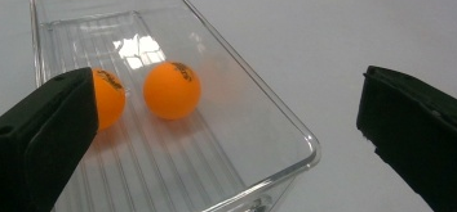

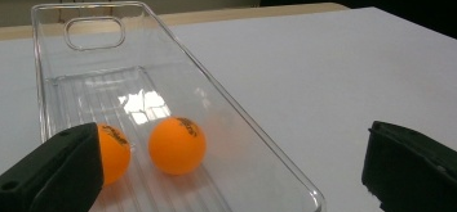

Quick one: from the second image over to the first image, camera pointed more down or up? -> down
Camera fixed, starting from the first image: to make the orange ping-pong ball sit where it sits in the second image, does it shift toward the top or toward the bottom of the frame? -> toward the bottom
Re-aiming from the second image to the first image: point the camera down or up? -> down
